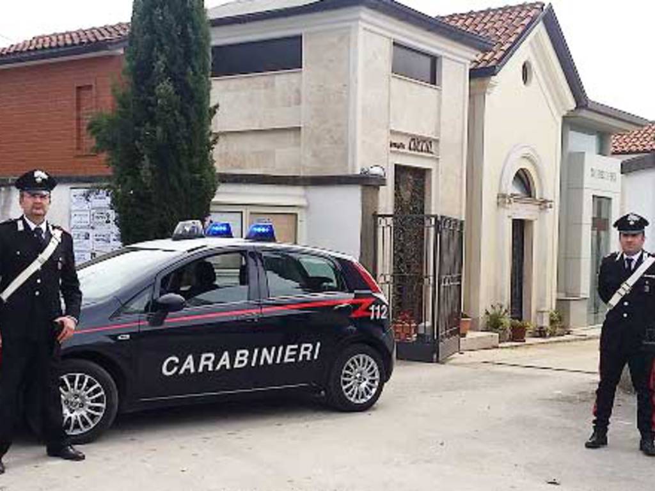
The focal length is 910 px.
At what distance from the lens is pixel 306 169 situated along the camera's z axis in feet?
51.3

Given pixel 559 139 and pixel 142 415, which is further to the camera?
pixel 559 139

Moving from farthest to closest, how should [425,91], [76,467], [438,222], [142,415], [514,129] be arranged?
[514,129] > [425,91] > [438,222] > [142,415] > [76,467]

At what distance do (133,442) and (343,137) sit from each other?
8.82 meters

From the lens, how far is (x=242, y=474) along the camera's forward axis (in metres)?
6.46

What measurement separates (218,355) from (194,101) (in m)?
5.31

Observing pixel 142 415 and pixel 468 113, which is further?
pixel 468 113

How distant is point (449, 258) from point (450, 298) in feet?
2.01

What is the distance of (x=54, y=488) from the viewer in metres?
5.97

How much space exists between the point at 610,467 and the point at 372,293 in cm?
295

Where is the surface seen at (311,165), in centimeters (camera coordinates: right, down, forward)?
(-27, -137, 1559)

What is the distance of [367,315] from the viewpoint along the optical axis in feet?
29.3

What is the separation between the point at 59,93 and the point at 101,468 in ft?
46.5

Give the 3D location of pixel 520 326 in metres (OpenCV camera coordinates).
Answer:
(4.03, 1.69, 19.05)

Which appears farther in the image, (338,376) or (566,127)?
(566,127)

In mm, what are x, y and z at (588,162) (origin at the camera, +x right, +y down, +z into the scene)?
(6515, -2071, 22844)

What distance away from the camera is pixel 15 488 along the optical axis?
5.95m

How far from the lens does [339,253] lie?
9.13 meters

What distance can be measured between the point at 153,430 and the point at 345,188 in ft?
21.2

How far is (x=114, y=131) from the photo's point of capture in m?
12.3

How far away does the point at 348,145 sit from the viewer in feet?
49.7

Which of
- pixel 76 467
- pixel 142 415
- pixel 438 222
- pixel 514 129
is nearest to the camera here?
pixel 76 467

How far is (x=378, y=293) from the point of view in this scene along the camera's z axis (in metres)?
9.16
